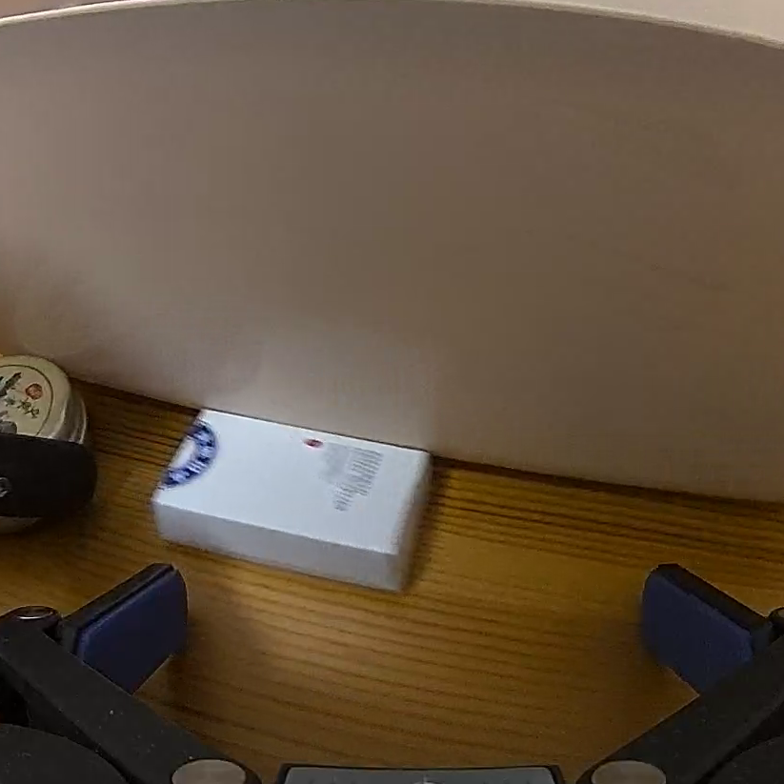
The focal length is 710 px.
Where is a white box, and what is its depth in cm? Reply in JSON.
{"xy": [263, 492], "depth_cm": 15.3}
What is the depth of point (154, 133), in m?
0.108
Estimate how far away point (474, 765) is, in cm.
12.5
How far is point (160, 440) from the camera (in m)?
0.181
